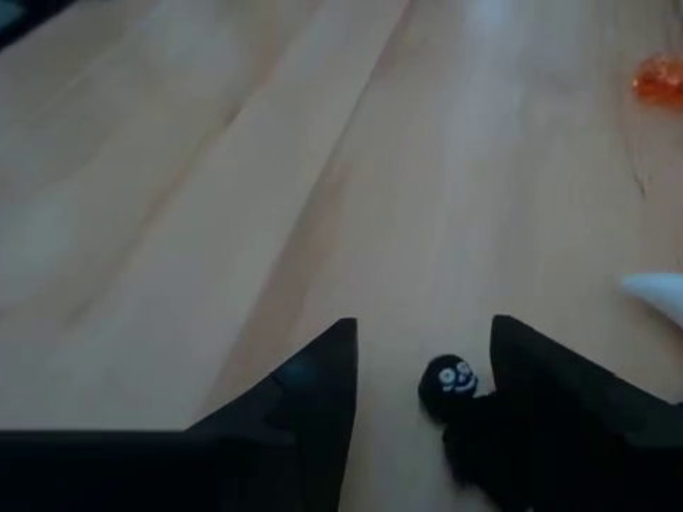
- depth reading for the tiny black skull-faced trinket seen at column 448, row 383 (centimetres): 10.2
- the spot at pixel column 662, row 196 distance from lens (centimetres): 13.9
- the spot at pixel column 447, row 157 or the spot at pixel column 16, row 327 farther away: spot at pixel column 447, row 157
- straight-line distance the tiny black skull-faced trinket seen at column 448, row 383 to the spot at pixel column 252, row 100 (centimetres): 14.6
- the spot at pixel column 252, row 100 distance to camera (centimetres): 19.6
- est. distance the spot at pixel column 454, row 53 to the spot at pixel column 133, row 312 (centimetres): 16.8
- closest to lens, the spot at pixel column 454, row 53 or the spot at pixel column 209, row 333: spot at pixel column 209, row 333
